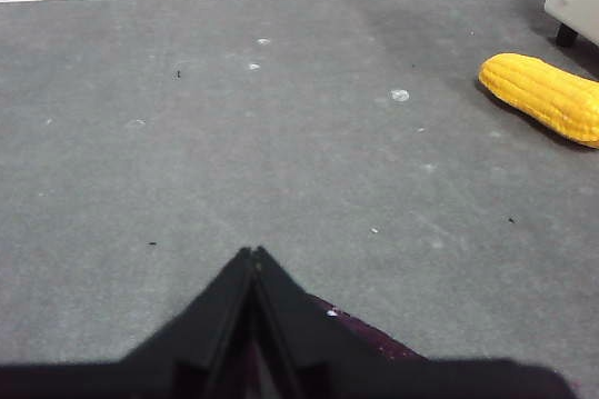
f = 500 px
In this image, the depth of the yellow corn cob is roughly 365 mm.
